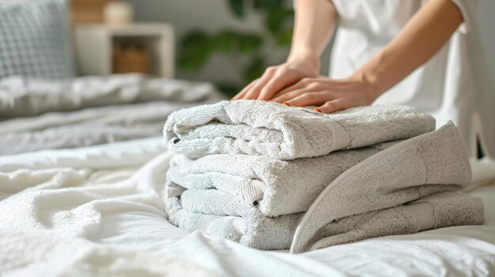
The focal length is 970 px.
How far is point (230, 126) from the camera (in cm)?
133.4
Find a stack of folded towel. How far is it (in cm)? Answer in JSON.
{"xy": [313, 174], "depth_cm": 125.0}
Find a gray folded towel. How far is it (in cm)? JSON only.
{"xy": [333, 230], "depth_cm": 128.3}
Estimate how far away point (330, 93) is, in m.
1.50
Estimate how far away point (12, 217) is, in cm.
130.6
